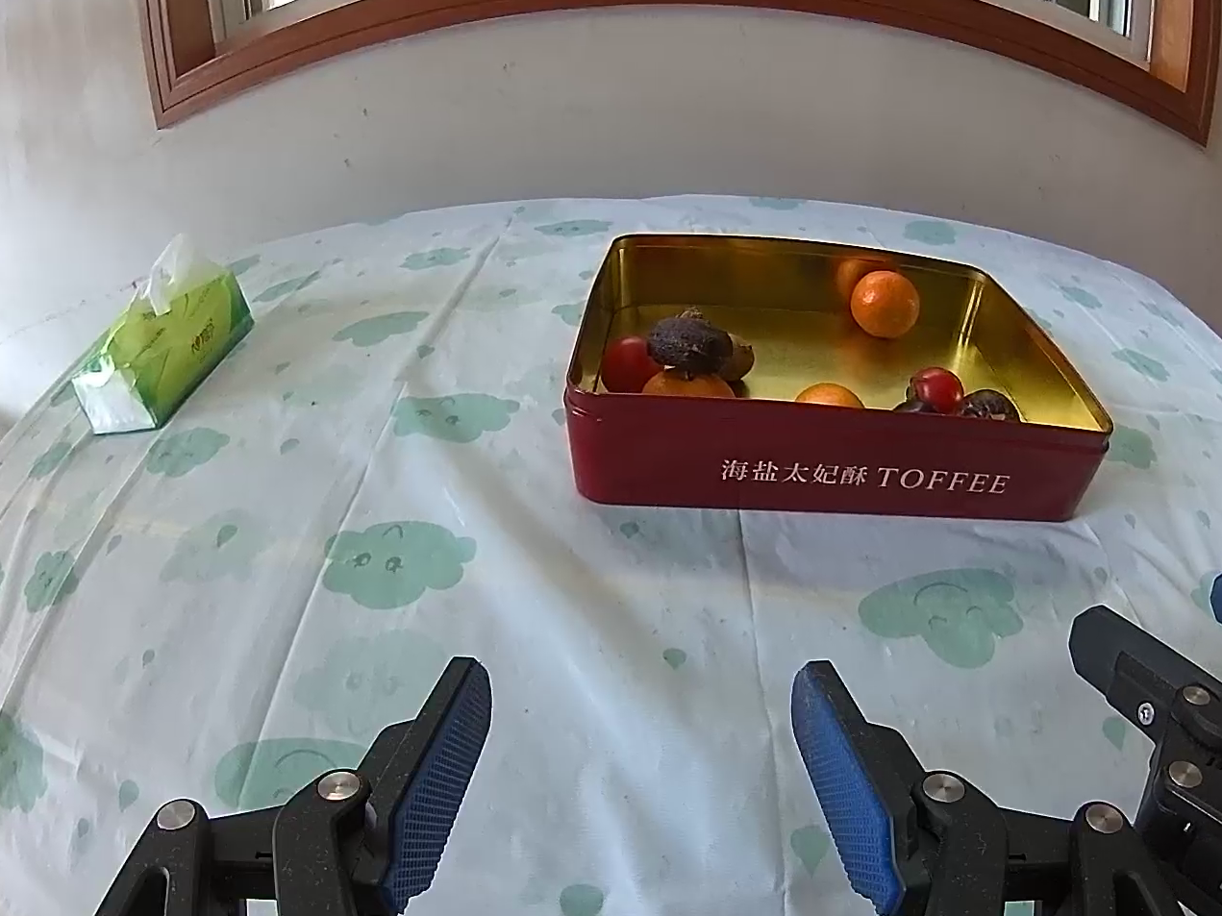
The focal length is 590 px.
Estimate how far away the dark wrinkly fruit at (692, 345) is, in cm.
23.3
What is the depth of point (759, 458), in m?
0.214
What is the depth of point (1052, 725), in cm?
15.8
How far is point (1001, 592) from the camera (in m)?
0.199
